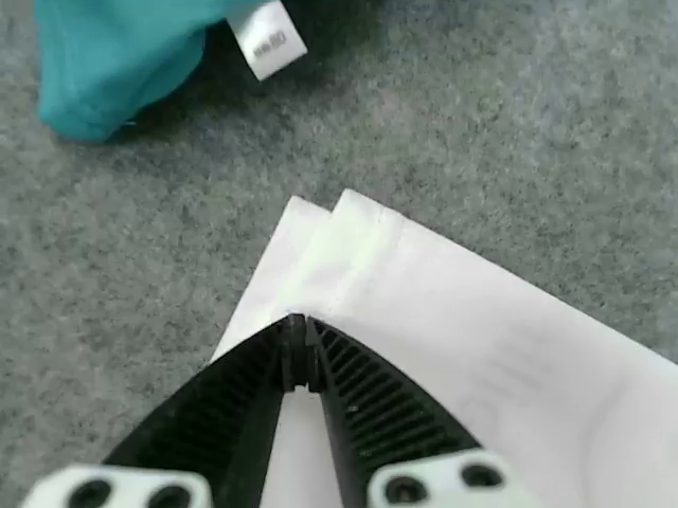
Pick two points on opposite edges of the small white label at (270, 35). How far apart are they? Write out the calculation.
Actual size ≈ 1.4 cm
Endpoints: (241, 51), (294, 23)
Size in the image = √((294 − 241)² + (51 − 23)²) = 60 px
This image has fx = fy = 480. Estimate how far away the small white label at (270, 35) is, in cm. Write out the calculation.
Distance = focal length × actual size / size in the image = 480 × 1.4 / 60 = 11.2 cm
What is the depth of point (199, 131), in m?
0.141
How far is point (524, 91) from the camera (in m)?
0.151
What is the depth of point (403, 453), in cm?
8.2
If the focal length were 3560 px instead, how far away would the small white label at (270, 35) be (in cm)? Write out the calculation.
Distance = focal length × actual size / size in the image = 3560 × 1.4 / 60 = 83.1 cm
